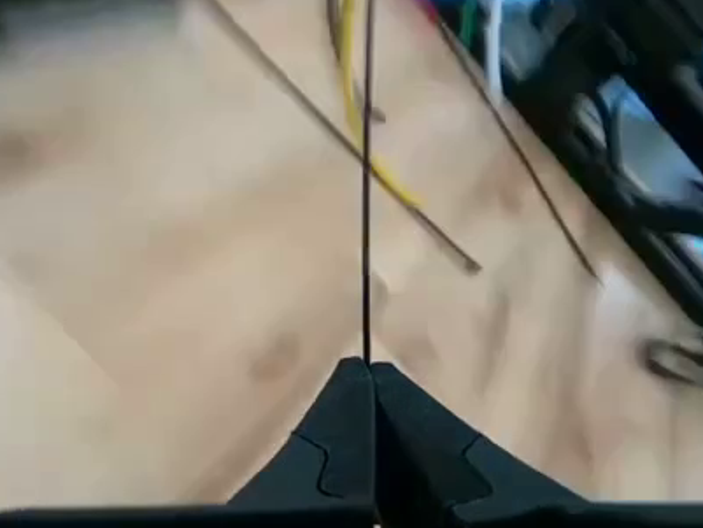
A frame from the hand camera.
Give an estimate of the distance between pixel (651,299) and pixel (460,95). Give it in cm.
26.3

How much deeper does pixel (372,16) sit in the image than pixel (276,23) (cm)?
10.1

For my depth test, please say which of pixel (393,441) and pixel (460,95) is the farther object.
pixel (460,95)

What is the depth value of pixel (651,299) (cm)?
54.6

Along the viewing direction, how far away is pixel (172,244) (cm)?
22.3

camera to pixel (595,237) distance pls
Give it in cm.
53.3

